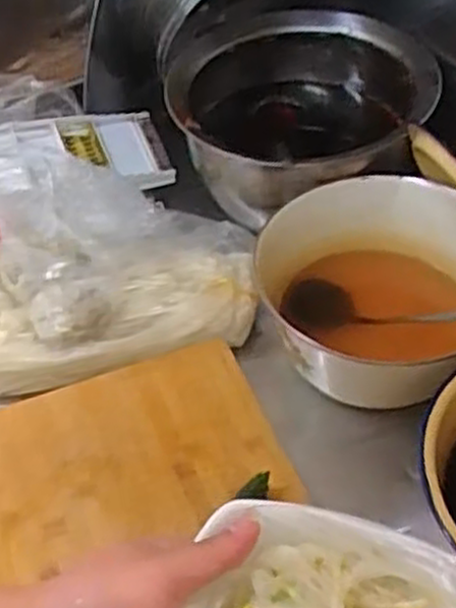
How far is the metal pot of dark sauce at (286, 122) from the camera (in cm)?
83.0
